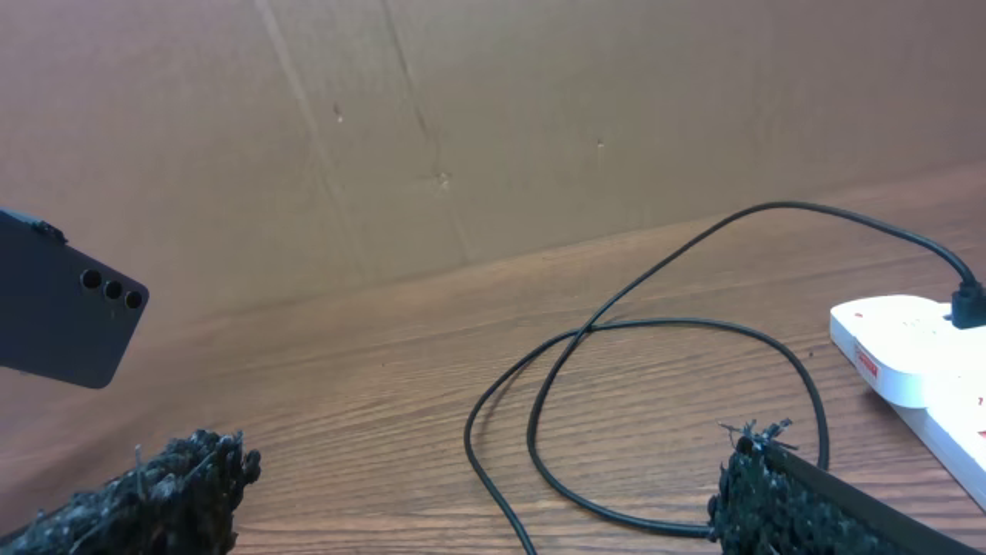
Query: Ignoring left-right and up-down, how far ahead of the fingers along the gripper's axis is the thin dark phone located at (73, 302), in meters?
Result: 0.195 m ahead.
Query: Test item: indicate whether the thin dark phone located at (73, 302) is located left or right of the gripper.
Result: Left, judging by the image.
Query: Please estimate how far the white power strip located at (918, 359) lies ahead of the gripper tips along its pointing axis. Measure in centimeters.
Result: Roughly 14.9 cm.
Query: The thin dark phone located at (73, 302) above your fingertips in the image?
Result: Yes.
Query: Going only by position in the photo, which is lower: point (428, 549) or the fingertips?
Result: In the photo, point (428, 549) appears lower than the fingertips.
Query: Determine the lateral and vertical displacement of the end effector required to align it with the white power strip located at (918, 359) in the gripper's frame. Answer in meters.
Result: The gripper should go 0.226 m to the right and 0.078 m down.
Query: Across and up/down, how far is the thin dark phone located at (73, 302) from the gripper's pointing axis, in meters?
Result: The in-plane displacement from the gripper axis to the thin dark phone located at (73, 302) amounts to 0.255 m to the left and 0.070 m down.
